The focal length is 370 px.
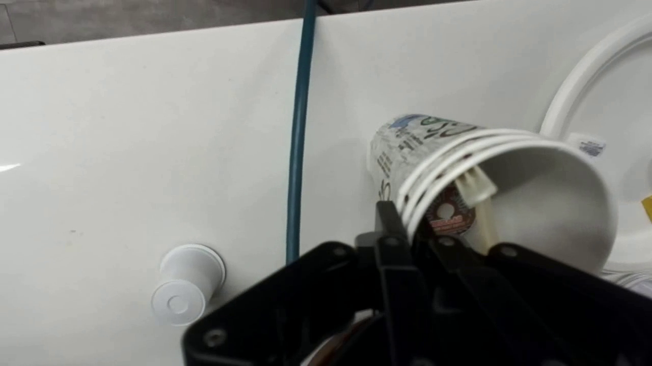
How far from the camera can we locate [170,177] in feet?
0.918

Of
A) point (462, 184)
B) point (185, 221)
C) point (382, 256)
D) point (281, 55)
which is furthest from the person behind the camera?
point (185, 221)

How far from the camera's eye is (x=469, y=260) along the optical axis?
116 mm

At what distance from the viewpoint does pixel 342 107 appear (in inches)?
11.12

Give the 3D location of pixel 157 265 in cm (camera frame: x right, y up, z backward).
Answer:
(-13.5, -6.4, -29.6)

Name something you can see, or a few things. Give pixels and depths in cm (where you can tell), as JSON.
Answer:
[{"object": "blue-green cable", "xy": [299, 127]}, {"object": "dark red pod lid", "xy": [450, 213], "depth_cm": 19.8}]

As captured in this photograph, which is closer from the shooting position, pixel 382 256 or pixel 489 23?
pixel 382 256

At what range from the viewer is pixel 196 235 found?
0.293 meters

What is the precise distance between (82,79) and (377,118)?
209 mm

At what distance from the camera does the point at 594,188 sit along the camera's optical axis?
0.511 feet

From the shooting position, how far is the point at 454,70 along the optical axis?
28.7 centimetres

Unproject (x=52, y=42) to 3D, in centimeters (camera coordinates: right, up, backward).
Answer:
(-71.7, 37.1, -97.3)

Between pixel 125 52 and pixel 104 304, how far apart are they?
19.6 cm

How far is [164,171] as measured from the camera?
27.8 cm

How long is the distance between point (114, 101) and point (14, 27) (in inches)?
39.76

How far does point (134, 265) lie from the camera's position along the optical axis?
0.964 feet

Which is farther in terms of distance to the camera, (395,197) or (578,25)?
(578,25)

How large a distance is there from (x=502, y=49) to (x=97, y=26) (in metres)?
1.056
